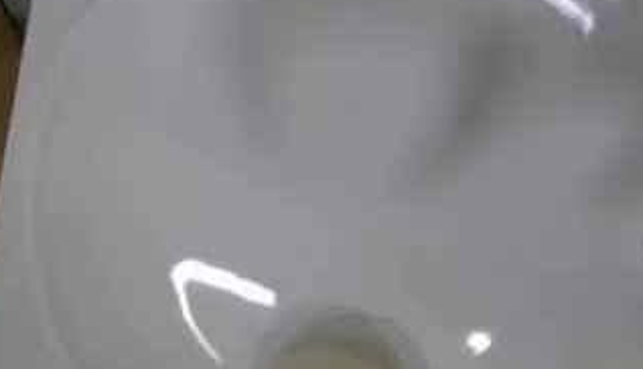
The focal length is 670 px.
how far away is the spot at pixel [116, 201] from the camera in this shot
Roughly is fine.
Around 33 centimeters.
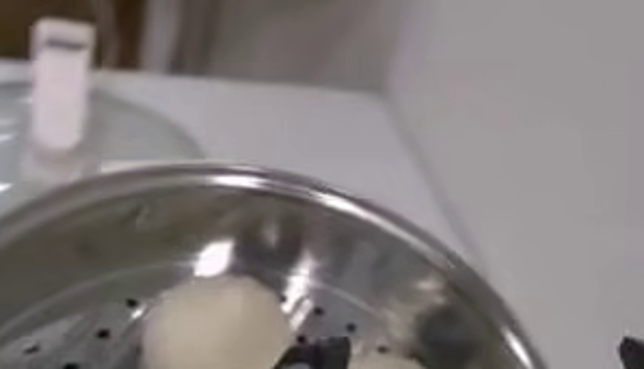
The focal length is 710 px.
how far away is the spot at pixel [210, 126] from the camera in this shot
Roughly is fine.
Around 79 centimeters.
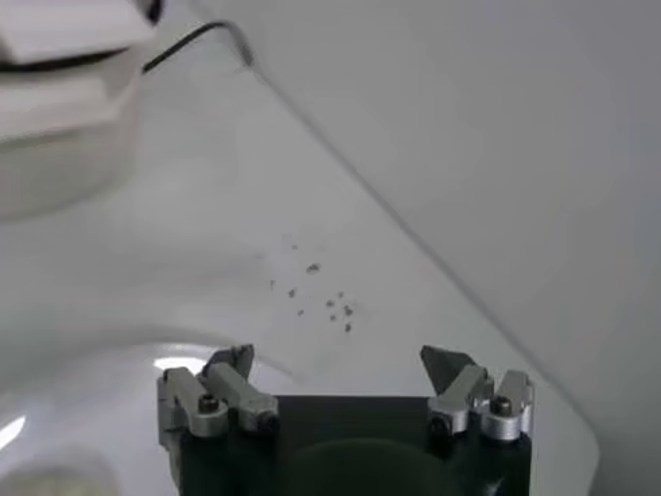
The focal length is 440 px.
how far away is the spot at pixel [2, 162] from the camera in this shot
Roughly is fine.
Around 35 centimeters.
